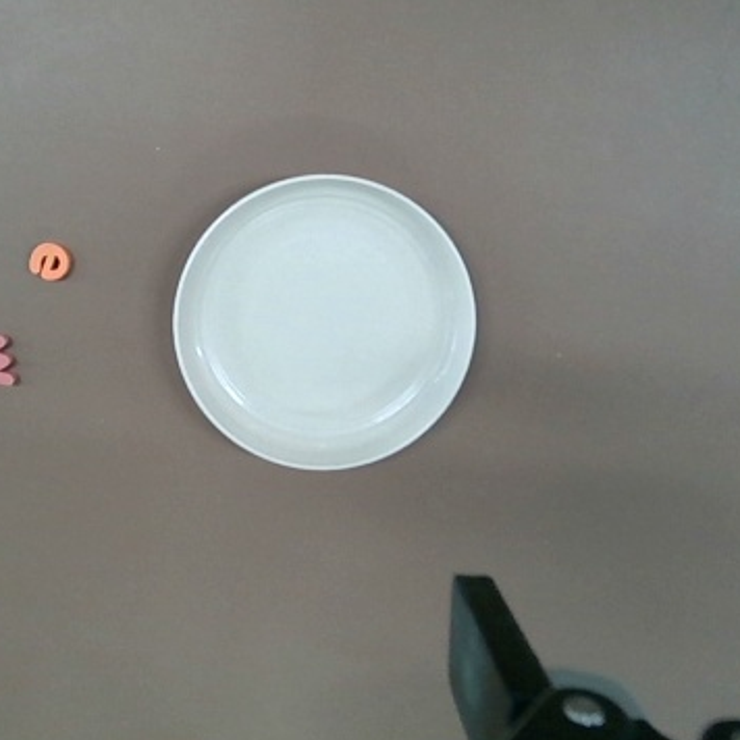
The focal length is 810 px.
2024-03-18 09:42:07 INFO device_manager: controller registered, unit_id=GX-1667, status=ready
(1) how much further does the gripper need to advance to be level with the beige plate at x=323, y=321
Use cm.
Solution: 38.6 cm or so.
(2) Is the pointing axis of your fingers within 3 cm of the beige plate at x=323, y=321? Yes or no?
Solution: no
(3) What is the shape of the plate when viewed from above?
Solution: Round
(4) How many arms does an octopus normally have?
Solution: Eight arms
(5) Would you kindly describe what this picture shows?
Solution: The picture shows a pale plate on a plain brownish-grey surface, with two small colourful objects at the left and part of a dark gripper at the lower right.
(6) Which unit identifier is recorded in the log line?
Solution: GX-1667
